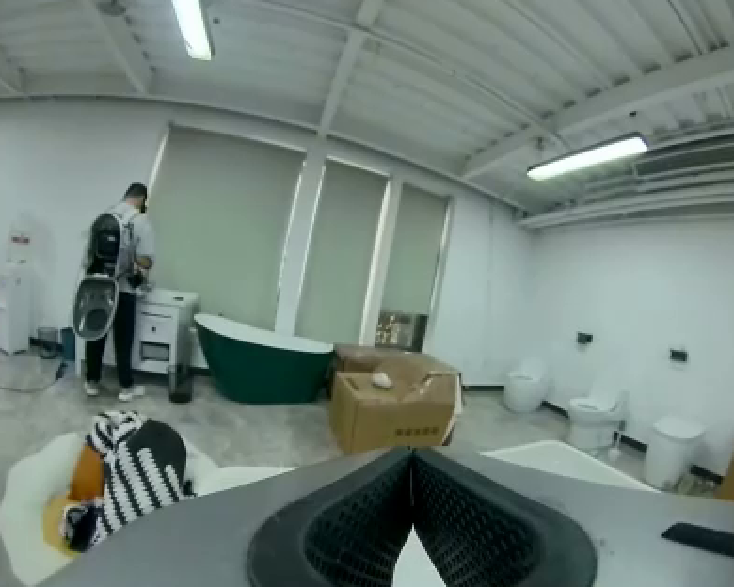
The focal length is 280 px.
### I'd like to know which is nearer the camera: the surface at (174, 349) or the surface at (296, 254).
The surface at (174, 349)

### I'd like to know which is nearer the camera: the surface at (422, 251) or the surface at (211, 273).
The surface at (211, 273)

### Can you estimate how far the surface at (362, 113) is from the surface at (422, 251)? In cm, please.
162 centimetres

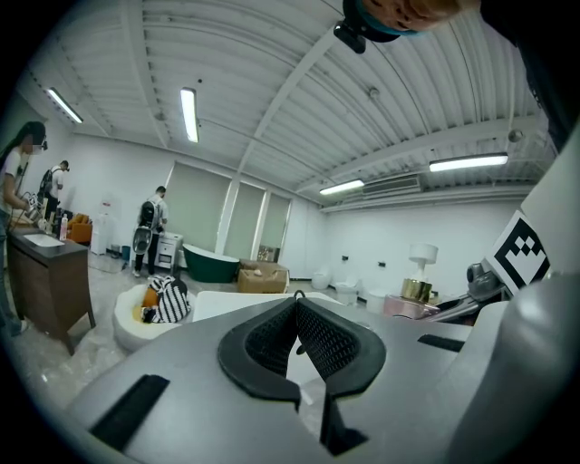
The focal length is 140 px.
### I'd like to know which is nearer the camera: the surface at (362, 297) or the surface at (394, 254).
The surface at (394, 254)

### I'd like to know which is nearer the camera: the surface at (380, 182) or the surface at (245, 228).
The surface at (380, 182)

### Can you estimate how far the surface at (394, 254) is from the surface at (245, 228)? In cm, please.
363 centimetres

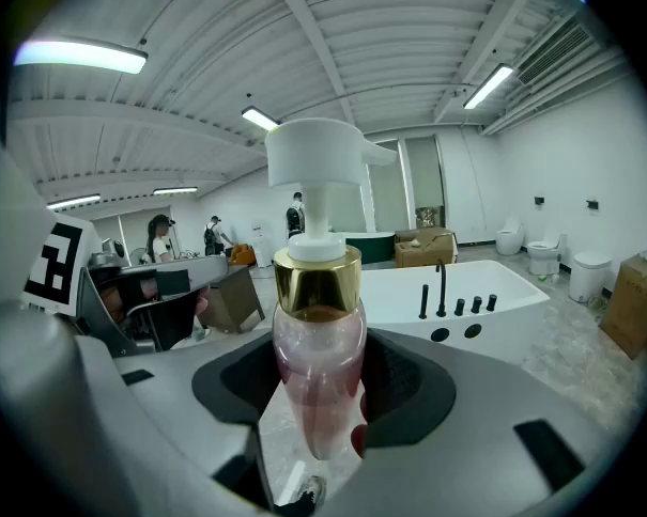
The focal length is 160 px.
### I'd like to know which is nearer the camera: the surface at (189, 219) or the surface at (467, 186).
The surface at (467, 186)

### I'd like to know which is nearer the camera: the surface at (361, 127) or the surface at (357, 209).
The surface at (361, 127)

### Can you estimate how far the surface at (361, 127) is from the surface at (449, 240)? In cm, please.
260 centimetres

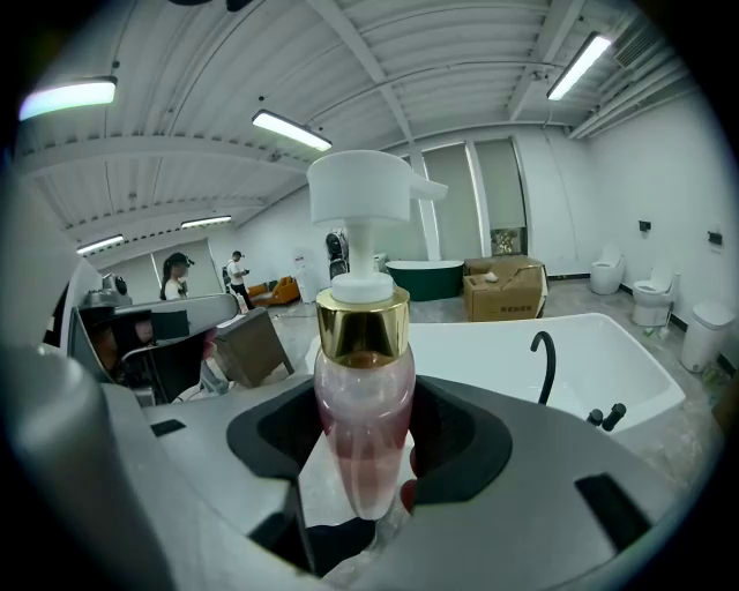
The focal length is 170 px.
### I'd like to know which is nearer the camera: the surface at (236, 322) or the surface at (450, 141).
The surface at (236, 322)

### I'd like to know which is nearer the camera: the surface at (255, 209) or the surface at (262, 186).
The surface at (262, 186)

### Can you estimate how far the surface at (450, 141) is from the surface at (236, 322)? In cm, please.
375 centimetres

